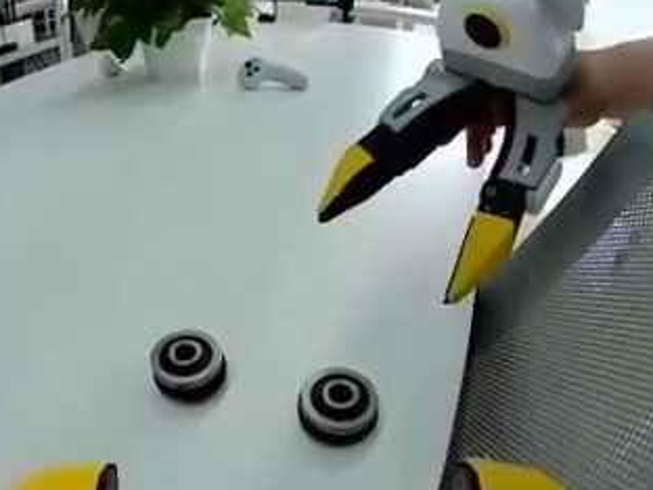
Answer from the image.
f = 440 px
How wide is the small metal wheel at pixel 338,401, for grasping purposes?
It's about 1.7 in across.

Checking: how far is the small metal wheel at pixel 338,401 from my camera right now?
I'd say 8.9 in.

